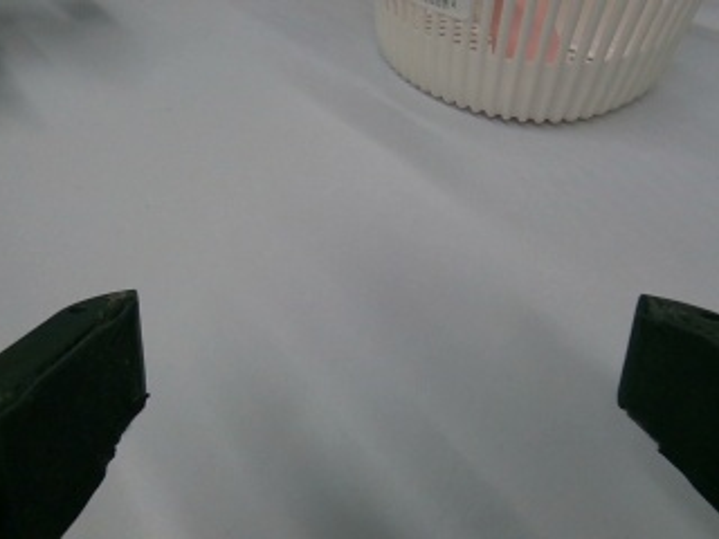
- the point at (502,360) distance from lens: 154 mm.
- farther from lens, the point at (423,117) or the point at (358,30): The point at (358,30).
- the point at (131,212)/the point at (589,508) closer to camera: The point at (589,508).
